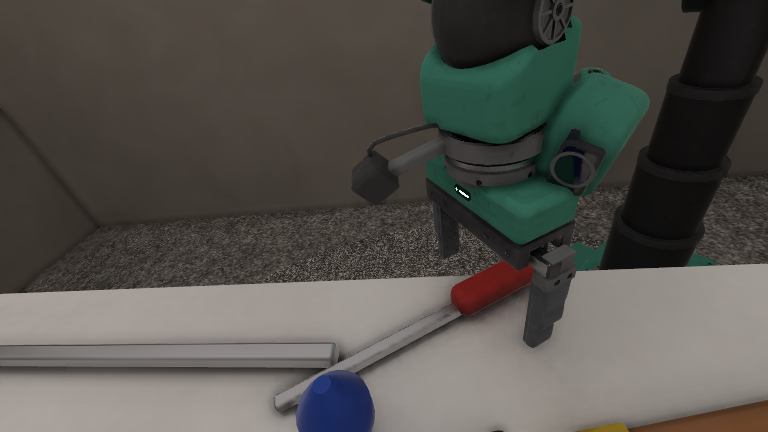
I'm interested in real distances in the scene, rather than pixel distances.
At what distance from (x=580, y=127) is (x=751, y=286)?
0.269 metres

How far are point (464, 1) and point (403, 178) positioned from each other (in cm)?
157.5

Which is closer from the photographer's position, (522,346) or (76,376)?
(522,346)

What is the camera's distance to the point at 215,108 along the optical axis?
159.7 centimetres

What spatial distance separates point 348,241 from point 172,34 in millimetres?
1180

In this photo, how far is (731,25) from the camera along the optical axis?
1.630ft

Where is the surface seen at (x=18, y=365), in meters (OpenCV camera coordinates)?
(-0.383, 0.157, 0.346)

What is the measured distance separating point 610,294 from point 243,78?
1618mm

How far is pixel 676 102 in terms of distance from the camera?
58.6cm

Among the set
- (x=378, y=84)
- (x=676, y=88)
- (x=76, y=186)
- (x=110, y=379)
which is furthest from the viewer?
(x=76, y=186)

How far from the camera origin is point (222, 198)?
75.66 inches

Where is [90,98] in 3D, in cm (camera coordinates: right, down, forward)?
(-144.6, -57.9, 162.9)

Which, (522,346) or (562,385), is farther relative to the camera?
(522,346)

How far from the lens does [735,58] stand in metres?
0.513

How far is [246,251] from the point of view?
1693 mm

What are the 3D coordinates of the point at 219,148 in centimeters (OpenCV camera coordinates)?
(-85.9, -35.2, 172.6)

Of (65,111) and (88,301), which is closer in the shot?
(88,301)

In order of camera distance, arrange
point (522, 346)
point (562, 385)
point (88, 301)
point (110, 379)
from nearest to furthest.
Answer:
point (562, 385)
point (522, 346)
point (110, 379)
point (88, 301)

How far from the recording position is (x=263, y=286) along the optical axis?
1.282 ft

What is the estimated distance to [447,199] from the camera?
26.2 cm

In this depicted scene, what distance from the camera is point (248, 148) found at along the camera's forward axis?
5.608 ft

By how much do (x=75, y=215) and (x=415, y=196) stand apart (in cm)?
207.1

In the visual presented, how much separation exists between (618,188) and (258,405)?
6.109 feet
